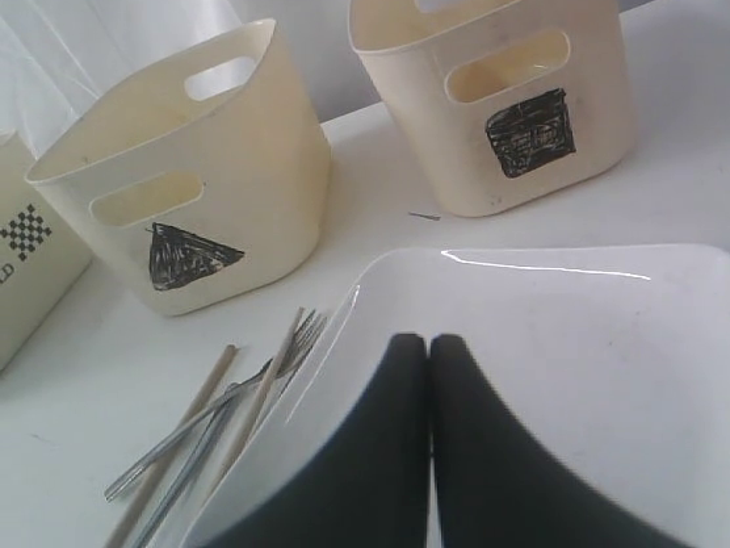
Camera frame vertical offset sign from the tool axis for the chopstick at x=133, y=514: down
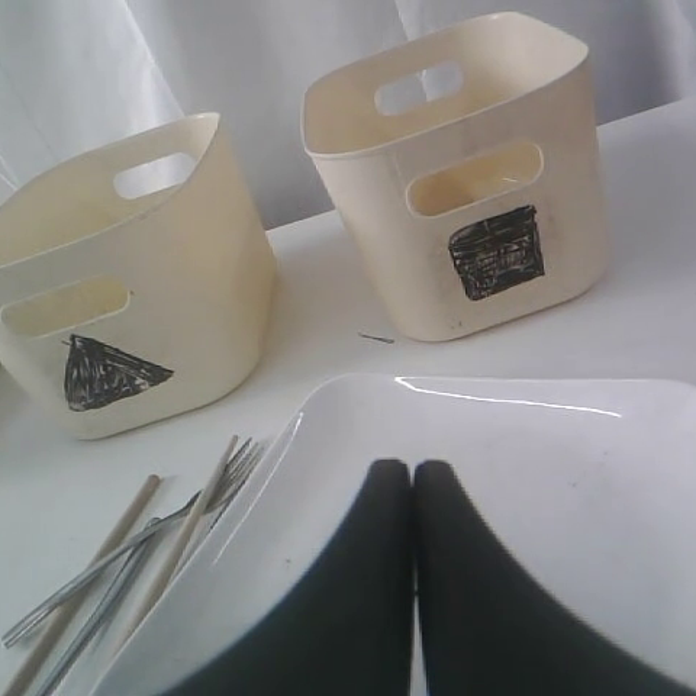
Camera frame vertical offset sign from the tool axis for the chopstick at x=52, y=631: down
